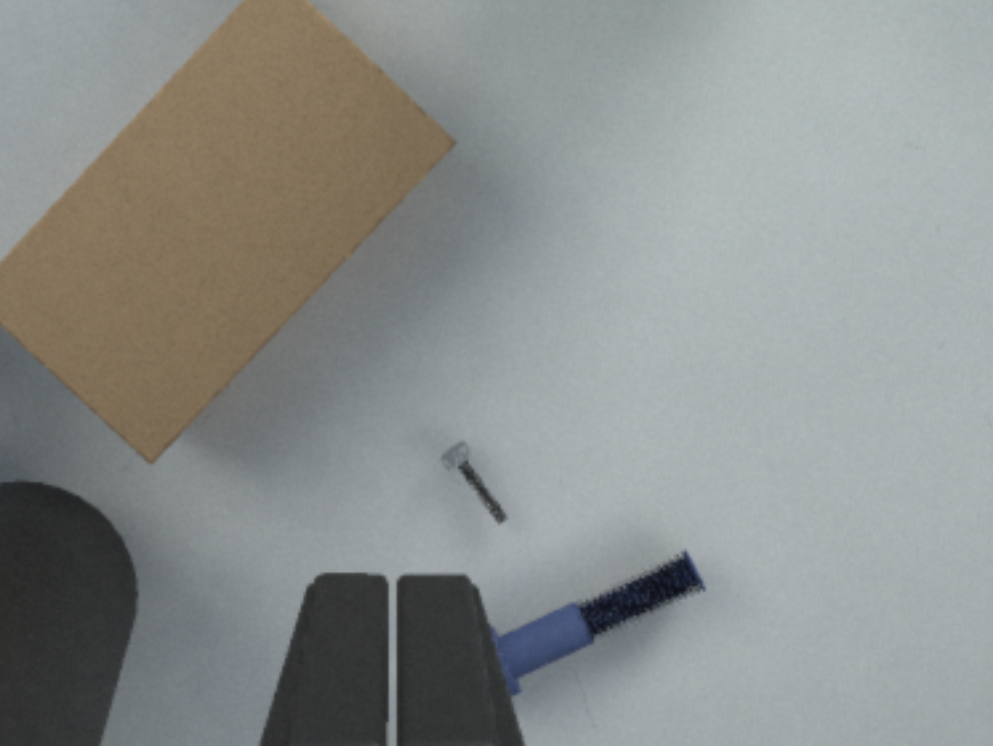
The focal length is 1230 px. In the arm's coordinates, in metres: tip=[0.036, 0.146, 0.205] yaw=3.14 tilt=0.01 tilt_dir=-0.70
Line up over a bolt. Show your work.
Bolt: at (472, 478)
Where the gripper would land: (395, 415)
Error right in the picture: about 0.018 m
Error up in the picture: about -0.013 m
Picture right, in the arm's axes = (cos(yaw), sin(yaw)) = (cos(3.14), sin(3.14)) = (-1.000, 0.002)
Picture up, in the arm's axes = (-sin(yaw), cos(yaw)) = (-0.002, -1.000)
Move = error right * picture right + error up * picture up = 0.018 * (-1.000, 0.002) + (-0.013) * (-0.002, -1.000) = (-0.018, 0.013) m
New position = tip + move = (0.036, 0.146) + (-0.018, 0.013) = (0.018, 0.159) m
Distance to move = sqrt((-0.018)^2 + 0.013^2) = 0.022 m
Lined up before moving (within 0.02 m)? 0.022 >= 0.02, so no
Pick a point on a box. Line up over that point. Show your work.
Box: at (214, 217)
Where the gripper would land: (395, 415)
Error right in the picture: about -0.036 m
Error up in the picture: about 0.048 m
Picture right, in the arm's axes = (cos(yaw), sin(yaw)) = (cos(3.14), sin(3.14)) = (-1.000, 0.002)
Picture up, in the arm's axes = (-sin(yaw), cos(yaw)) = (-0.002, -1.000)
Move = error right * picture right + error up * picture up = -0.036 * (-1.000, 0.002) + 0.048 * (-0.002, -1.000) = (0.036, -0.048) m
New position = tip + move = (0.036, 0.146) + (0.036, -0.048) = (0.072, 0.098) m
Distance to move = sqrt(0.036^2 + (-0.048)^2) = 0.060 m
Lined up before moving (within 0.02 m)? 0.060 >= 0.02, so no
